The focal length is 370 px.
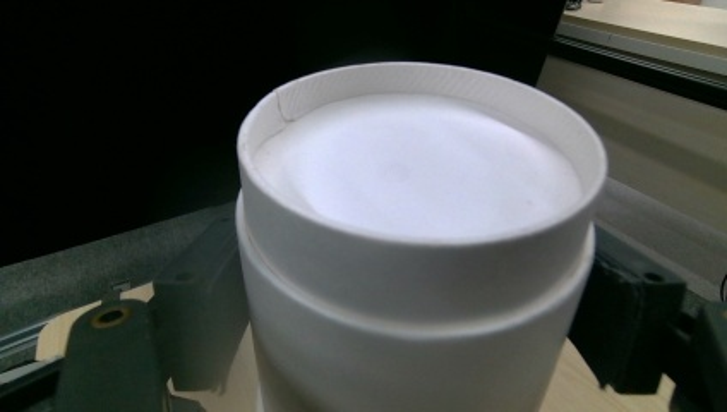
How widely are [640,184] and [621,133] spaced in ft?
0.63

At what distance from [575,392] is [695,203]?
118.5 cm

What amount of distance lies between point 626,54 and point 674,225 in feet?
1.92

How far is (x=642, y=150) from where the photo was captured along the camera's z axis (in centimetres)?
126.4

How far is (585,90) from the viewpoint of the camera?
1363 mm

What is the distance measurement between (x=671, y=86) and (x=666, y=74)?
0.03 meters

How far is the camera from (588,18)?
50.12 inches

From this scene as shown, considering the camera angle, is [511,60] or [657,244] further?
[657,244]

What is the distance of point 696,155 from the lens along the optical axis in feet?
3.74

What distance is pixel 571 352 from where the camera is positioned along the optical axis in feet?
1.34

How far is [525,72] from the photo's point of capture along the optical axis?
1.09 metres

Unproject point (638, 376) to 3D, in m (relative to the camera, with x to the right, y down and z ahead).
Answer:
(0.054, 0.034, 0.073)

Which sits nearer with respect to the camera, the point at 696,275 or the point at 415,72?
the point at 415,72

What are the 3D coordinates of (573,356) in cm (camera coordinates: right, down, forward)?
(23.1, 16.5, 40.6)

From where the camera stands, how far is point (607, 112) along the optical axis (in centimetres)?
131.9

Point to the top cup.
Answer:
(412,224)

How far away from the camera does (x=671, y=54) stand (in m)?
1.05

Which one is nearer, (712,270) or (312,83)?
(312,83)
